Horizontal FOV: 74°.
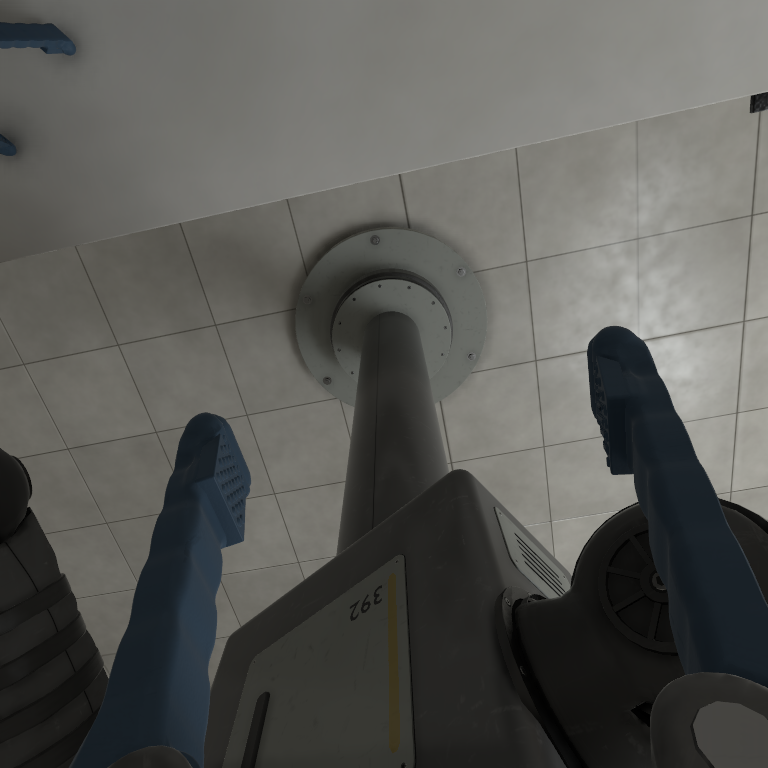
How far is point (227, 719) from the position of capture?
40.6 cm

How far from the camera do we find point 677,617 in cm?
8.5

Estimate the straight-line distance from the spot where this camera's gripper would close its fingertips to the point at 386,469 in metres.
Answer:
0.457

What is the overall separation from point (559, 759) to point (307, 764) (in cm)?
16.0

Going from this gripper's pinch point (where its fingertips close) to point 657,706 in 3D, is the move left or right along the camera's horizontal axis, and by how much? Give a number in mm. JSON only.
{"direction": "right", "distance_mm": 25}

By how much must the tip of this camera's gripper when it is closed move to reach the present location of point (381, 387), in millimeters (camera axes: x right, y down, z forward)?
(-13, -4, 685)

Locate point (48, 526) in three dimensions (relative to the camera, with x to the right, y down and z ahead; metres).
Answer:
(-1.161, 0.493, 1.748)

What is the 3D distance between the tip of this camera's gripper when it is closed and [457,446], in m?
1.475

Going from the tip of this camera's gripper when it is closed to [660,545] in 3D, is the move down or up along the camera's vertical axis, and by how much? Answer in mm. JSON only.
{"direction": "down", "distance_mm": 22}

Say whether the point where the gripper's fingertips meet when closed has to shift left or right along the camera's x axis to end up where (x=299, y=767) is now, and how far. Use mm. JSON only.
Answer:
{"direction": "left", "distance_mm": 60}

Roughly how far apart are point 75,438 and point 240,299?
73.2cm

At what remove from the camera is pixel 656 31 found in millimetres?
562

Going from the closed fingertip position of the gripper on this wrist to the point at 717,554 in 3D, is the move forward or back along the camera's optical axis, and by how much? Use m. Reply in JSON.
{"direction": "back", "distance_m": 0.094}

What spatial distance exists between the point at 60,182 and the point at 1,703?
56.1 cm

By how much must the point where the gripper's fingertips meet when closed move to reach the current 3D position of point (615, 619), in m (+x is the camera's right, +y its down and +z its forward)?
(0.104, 0.105, 0.069)

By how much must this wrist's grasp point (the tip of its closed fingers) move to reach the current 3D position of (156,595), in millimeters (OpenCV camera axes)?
(-56, 35, -70)

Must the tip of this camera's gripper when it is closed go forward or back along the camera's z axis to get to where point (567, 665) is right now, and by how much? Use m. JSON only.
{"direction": "forward", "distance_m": 0.071}

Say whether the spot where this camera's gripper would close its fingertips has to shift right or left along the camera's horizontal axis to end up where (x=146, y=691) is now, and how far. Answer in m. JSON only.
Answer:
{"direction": "left", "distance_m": 0.048}

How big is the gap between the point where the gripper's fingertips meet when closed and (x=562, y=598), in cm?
17.2

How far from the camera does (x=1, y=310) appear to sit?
144.6 cm
